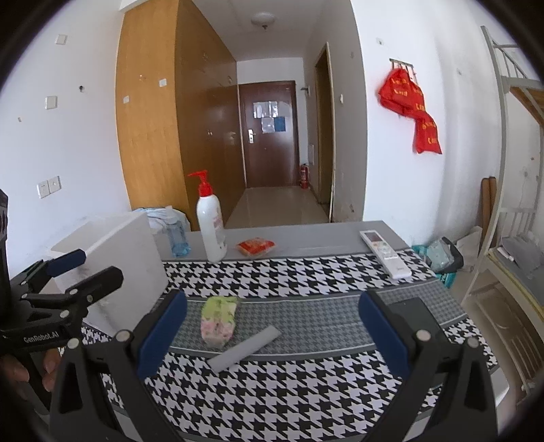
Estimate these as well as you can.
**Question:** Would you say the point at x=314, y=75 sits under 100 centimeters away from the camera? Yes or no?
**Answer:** No.

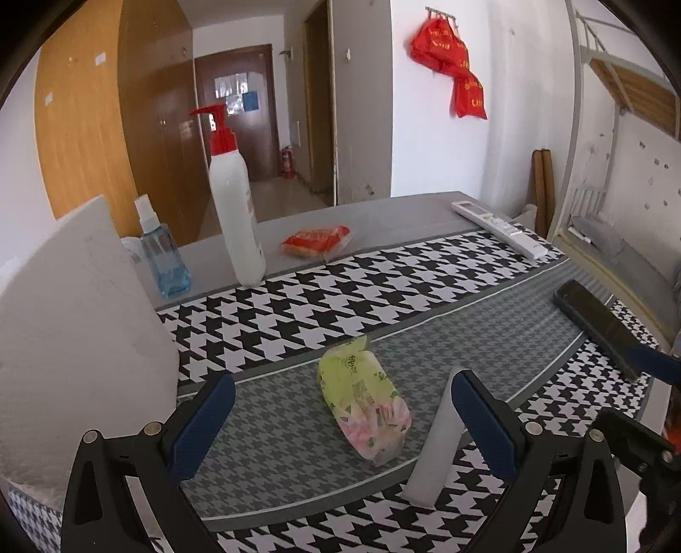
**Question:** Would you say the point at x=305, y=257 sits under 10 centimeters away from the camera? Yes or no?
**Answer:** No.

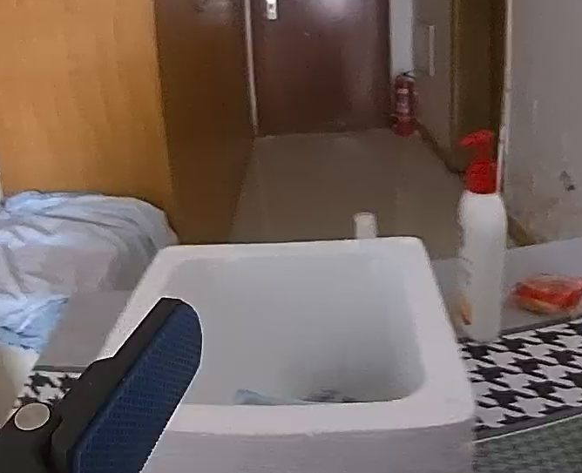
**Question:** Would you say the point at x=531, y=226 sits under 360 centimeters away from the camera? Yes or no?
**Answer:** Yes.

